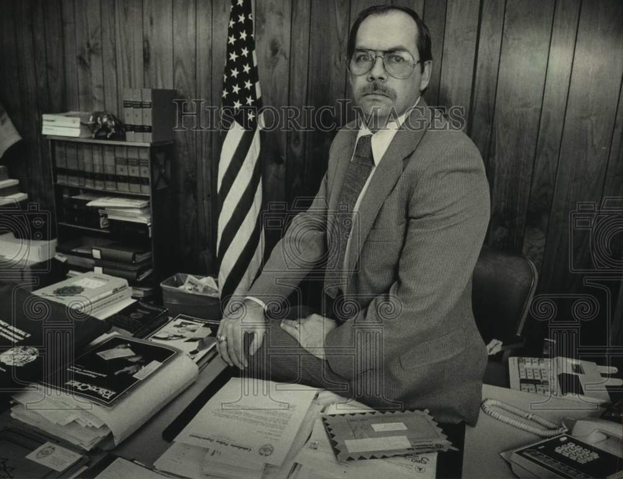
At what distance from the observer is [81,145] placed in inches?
127

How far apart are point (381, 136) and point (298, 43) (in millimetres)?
1649

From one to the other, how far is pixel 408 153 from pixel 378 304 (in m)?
0.43

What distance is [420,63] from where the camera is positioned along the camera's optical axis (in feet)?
5.15

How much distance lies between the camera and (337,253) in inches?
62.3

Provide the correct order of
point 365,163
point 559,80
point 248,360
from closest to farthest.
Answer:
point 248,360 → point 365,163 → point 559,80

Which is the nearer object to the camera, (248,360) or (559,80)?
(248,360)

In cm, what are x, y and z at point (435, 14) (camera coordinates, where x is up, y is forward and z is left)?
(120, 266, -66)

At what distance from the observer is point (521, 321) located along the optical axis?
1.76m

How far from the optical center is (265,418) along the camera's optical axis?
1.03m

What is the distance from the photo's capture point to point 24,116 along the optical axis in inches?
146

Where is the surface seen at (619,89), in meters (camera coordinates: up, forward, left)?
(0.75, 2.49, -1.53)

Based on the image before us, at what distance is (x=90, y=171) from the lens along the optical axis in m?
3.24

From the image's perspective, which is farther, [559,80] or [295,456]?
[559,80]

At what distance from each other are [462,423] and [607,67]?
2.17m

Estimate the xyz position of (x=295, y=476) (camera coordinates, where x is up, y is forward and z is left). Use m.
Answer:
(-0.42, 0.89, 0.03)

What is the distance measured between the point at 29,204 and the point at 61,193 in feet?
1.91

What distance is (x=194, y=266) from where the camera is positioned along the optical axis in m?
3.51

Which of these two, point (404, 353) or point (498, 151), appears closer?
point (404, 353)

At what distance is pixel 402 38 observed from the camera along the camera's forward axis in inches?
59.3

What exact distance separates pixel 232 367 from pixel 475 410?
1.97 ft

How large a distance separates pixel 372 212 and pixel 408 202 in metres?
0.10

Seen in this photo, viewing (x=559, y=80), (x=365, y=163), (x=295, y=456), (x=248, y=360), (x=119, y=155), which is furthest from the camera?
(x=119, y=155)
